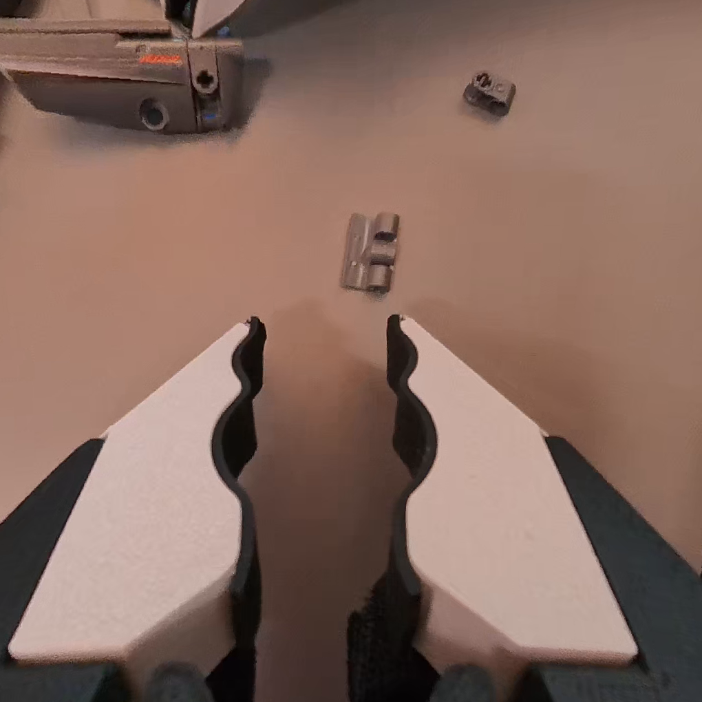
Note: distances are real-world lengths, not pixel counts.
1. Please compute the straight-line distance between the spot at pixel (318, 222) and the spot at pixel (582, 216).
Looks like 0.089 m.
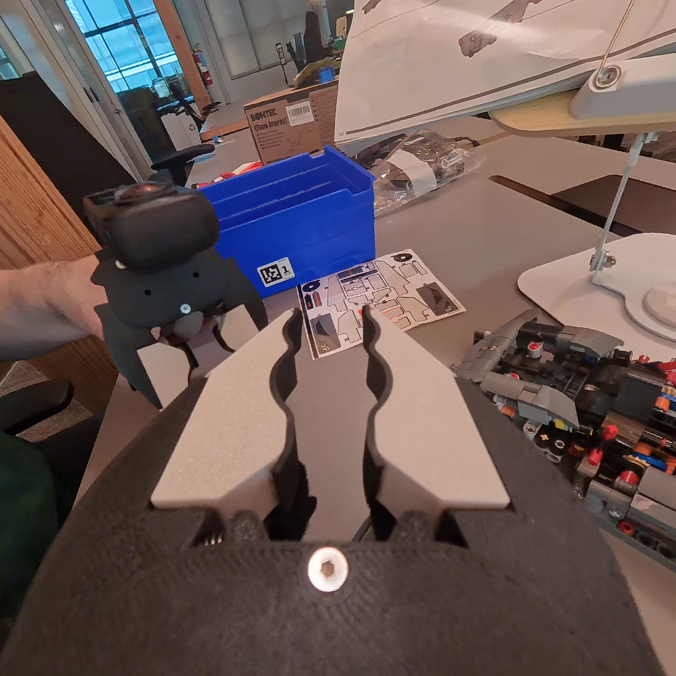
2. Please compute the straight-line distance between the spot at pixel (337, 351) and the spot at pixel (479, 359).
Looks like 0.139 m.
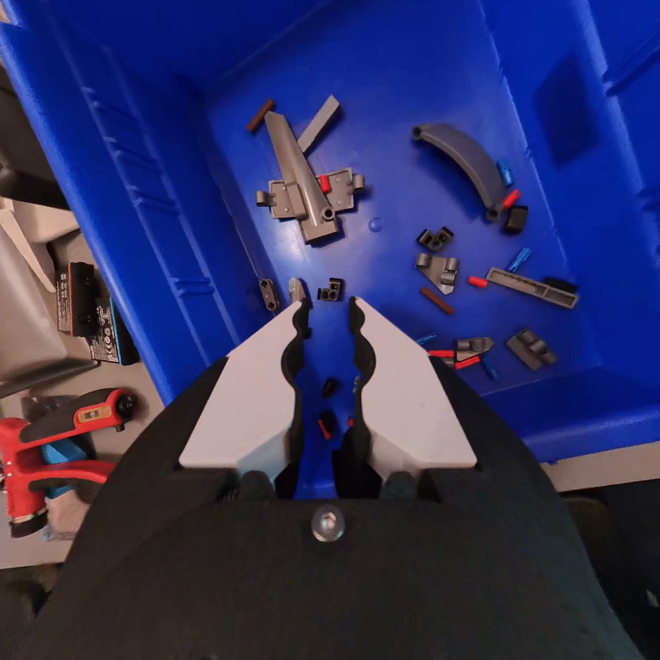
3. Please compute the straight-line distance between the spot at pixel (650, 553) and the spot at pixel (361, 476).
Looks like 0.297 m.
